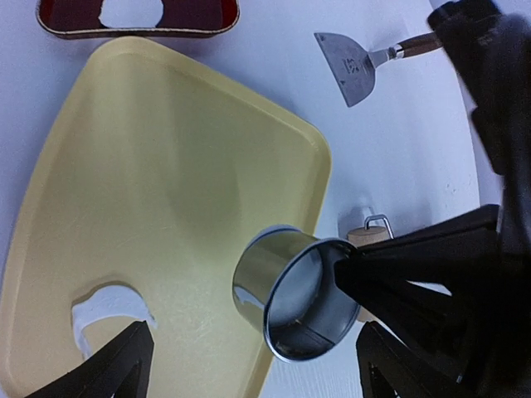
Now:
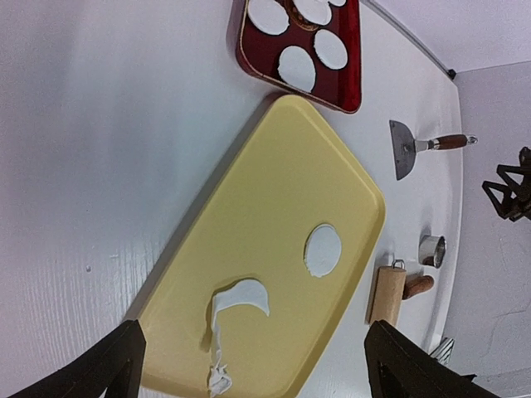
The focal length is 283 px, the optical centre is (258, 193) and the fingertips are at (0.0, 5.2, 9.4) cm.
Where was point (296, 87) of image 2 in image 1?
[129, 27]
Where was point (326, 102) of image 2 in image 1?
[182, 30]
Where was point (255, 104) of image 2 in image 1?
[78, 70]
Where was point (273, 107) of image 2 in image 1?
[88, 63]
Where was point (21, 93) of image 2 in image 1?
out of view
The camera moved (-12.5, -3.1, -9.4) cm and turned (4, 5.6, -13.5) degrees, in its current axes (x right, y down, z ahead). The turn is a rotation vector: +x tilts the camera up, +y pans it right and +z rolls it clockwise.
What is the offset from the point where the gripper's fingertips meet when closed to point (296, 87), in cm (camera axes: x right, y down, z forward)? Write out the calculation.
In image 1: (129, 27)
Lens distortion: too large to triangulate
Depth by eye ≈ 27.2 cm
Right of the camera ≈ 3.9 cm
Down from the camera ≈ -10.8 cm
Offset = (right, down, depth) - fingertips = (3.9, -10.8, 27.2) - (0.0, 5.2, 9.4) = (3.9, -16.0, 17.8) cm
Is that point where the fingertips would close? no
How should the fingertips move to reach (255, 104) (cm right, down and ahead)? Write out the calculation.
In image 1: (78, 70)
Lens distortion: too large to triangulate
Depth by eye ≈ 25.5 cm
Right of the camera ≈ -0.3 cm
Down from the camera ≈ -8.3 cm
Offset = (right, down, depth) - fingertips = (-0.3, -8.3, 25.5) - (0.0, 5.2, 9.4) = (-0.3, -13.5, 16.1) cm
Is that point where the fingertips would close? no
